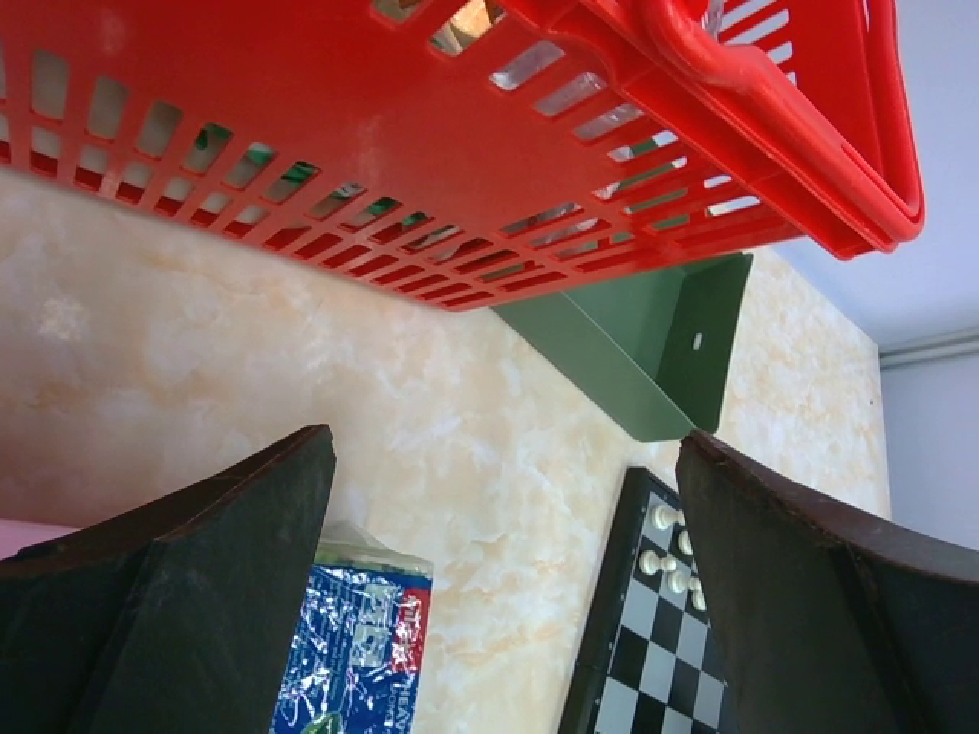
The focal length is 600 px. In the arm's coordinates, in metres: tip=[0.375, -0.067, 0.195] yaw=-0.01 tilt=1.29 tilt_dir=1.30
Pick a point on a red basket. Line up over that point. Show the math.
Red basket: at (419, 179)
Spot straight below the gripper: (259, 500)
Error right in the picture ≈ -0.003 m
Error up in the picture ≈ 0.100 m
Picture right, in the arm's axes = (cos(yaw), sin(yaw)) = (cos(-0.01), sin(-0.01)) = (1.000, -0.010)
Picture up, in the arm's axes = (-sin(yaw), cos(yaw)) = (0.010, 1.000)
Move = error right × picture right + error up × picture up = -0.003 × (1.000, -0.010) + 0.100 × (0.010, 1.000) = (-0.002, 0.100) m
Target = tip + move = (0.375, -0.067) + (-0.002, 0.100) = (0.373, 0.033) m
Length of the move = √((-0.002)² + 0.100²) = 0.100 m
Already lined up (within 0.02 m)? 0.100 ≥ 0.02, so no
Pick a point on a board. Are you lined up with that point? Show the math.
Board: at (647, 673)
Spot straight below the gripper: (259, 500)
Error right in the picture ≈ 0.265 m
Error up in the picture ≈ -0.098 m
Picture right, in the arm's axes = (cos(yaw), sin(yaw)) = (cos(-0.01), sin(-0.01)) = (1.000, -0.010)
Picture up, in the arm's axes = (-sin(yaw), cos(yaw)) = (0.010, 1.000)
Move = error right × picture right + error up × picture up = 0.265 × (1.000, -0.010) + (-0.098) × (0.010, 1.000) = (0.264, -0.101) m
Target = tip + move = (0.375, -0.067) + (0.264, -0.101) = (0.639, -0.168) m
Length of the move = √(0.264² + (-0.101)²) = 0.283 m
Lined up (within 0.02 m)? 0.283 ≥ 0.02, so no
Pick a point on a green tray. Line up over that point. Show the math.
Green tray: at (644, 340)
Spot straight below the gripper: (259, 500)
Error right in the picture ≈ 0.293 m
Error up in the picture ≈ 0.149 m
Picture right, in the arm's axes = (cos(yaw), sin(yaw)) = (cos(-0.01), sin(-0.01)) = (1.000, -0.010)
Picture up, in the arm's axes = (-sin(yaw), cos(yaw)) = (0.010, 1.000)
Move = error right × picture right + error up × picture up = 0.293 × (1.000, -0.010) + 0.149 × (0.010, 1.000) = (0.294, 0.146) m
Target = tip + move = (0.375, -0.067) + (0.294, 0.146) = (0.669, 0.079) m
Length of the move = √(0.294² + 0.146²) = 0.328 m
Already lined up (within 0.02 m)? 0.328 ≥ 0.02, so no
